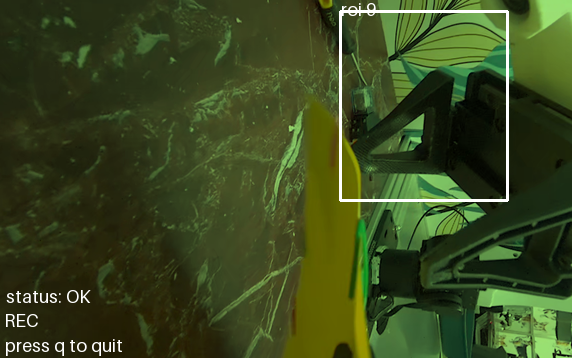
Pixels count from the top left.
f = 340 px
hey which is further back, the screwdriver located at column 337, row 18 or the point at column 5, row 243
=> the screwdriver located at column 337, row 18
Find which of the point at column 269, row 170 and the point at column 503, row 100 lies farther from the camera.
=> the point at column 269, row 170
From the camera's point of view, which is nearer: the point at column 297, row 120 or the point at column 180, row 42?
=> the point at column 180, row 42
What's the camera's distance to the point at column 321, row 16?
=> approx. 39.0 centimeters
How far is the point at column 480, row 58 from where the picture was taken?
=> approx. 54.8 centimeters
